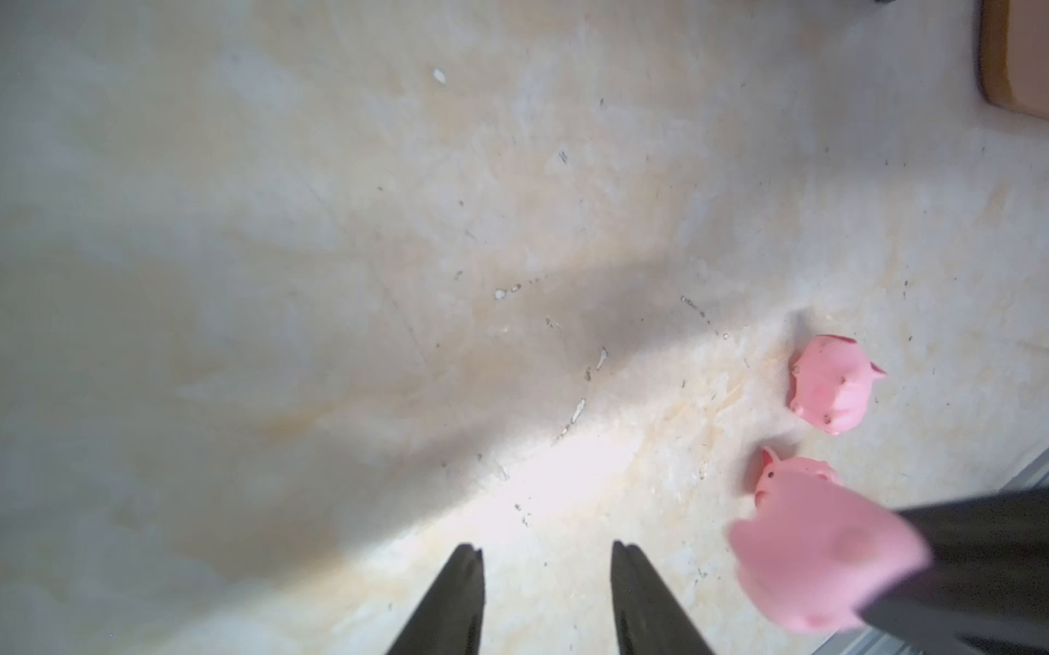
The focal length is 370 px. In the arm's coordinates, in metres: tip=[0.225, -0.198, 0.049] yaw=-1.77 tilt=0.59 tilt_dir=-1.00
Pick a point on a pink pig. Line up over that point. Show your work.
Pink pig: pixel (836, 374)
Where the gripper would land: (488, 489)
Error right in the picture ≈ 0.162 m
Error up in the picture ≈ 0.031 m
Picture right, in the arm's axes = (cos(yaw), sin(yaw)) = (cos(-1.77), sin(-1.77)) = (-0.198, -0.980)
Picture up, in the arm's axes = (-sin(yaw), cos(yaw)) = (0.980, -0.198)
Move = error right × picture right + error up × picture up = 0.162 × (-0.198, -0.980) + 0.031 × (0.980, -0.198) = (-0.002, -0.165) m
New position = tip + move = (0.225, -0.198) + (-0.002, -0.165) = (0.223, -0.363) m
Length of the move = √((-0.002)² + (-0.165)²) = 0.165 m
Lined up already (within 0.02 m)? 0.165 ≥ 0.02, so no
